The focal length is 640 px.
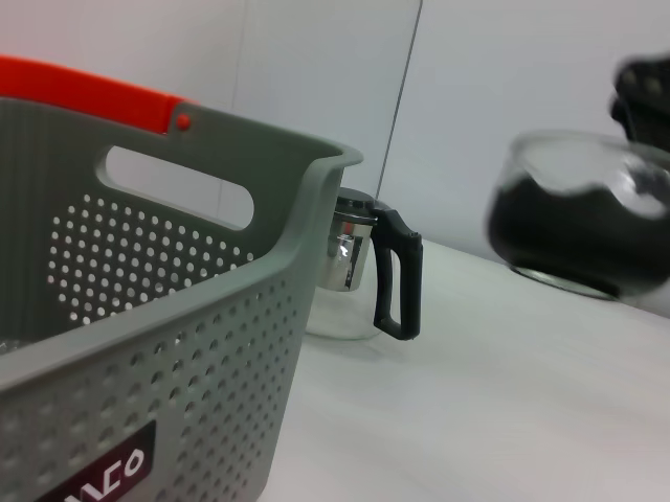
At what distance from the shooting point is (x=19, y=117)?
0.393 m

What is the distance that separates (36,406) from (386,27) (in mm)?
761

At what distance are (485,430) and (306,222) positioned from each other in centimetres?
28.8

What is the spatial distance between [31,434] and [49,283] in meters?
0.285

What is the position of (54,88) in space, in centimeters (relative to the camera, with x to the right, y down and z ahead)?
(-16.7, -10.2, 39.2)

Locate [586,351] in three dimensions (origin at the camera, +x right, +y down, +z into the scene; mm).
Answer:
(265, 99, 660)

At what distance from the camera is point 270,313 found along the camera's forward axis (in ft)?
0.878

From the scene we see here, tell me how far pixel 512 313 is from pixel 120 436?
0.600 meters

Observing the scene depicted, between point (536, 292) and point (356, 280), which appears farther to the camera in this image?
point (536, 292)

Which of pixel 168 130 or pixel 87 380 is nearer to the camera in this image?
pixel 87 380

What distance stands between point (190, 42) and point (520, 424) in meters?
0.405

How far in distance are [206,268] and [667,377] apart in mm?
498

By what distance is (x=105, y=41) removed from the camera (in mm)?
459

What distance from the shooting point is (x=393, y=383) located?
510mm

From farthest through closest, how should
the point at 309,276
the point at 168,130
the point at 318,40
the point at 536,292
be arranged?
the point at 536,292
the point at 318,40
the point at 168,130
the point at 309,276

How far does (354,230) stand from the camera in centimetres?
53.4

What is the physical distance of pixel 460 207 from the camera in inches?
36.94

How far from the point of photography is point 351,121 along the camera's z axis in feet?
2.729

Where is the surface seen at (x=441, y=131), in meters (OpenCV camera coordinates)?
(0.162, -0.180, 0.921)

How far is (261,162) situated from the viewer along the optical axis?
1.142 ft

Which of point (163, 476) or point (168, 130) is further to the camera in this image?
point (168, 130)

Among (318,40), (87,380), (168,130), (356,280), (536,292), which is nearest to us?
(87,380)

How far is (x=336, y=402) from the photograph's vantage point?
0.467 metres
